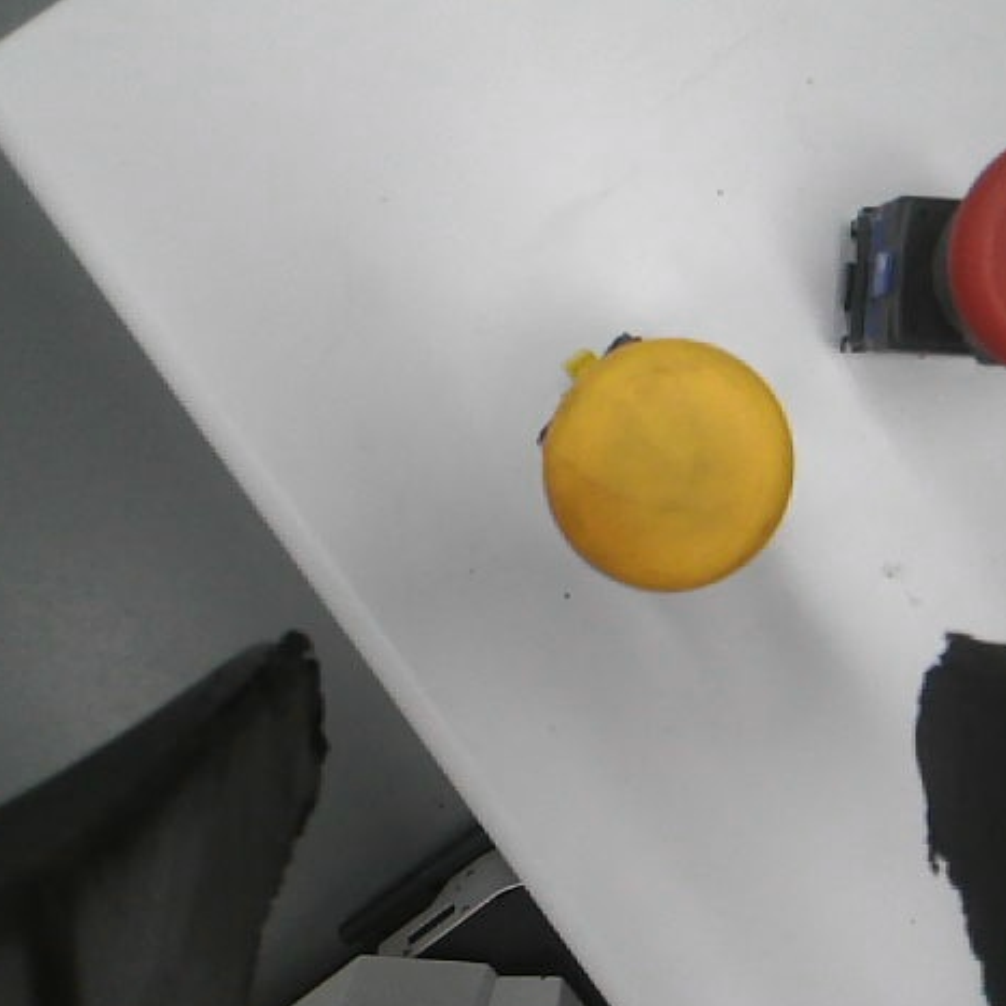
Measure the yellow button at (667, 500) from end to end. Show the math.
True size ≈ 3.8 cm
Edges: (667, 339), (667, 589)
Apparent size = 589 - 339 = 250 px
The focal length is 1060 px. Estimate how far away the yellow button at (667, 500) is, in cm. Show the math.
Depth = focal length × true size / apparent size = 1060 × 3.8 / 250 = 16.1 cm
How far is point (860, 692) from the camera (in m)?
0.240
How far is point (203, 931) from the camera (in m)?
0.085
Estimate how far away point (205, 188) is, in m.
0.223
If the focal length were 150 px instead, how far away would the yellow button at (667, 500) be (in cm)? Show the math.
Depth = focal length × true size / apparent size = 150 × 3.8 / 250 = 2.3 cm
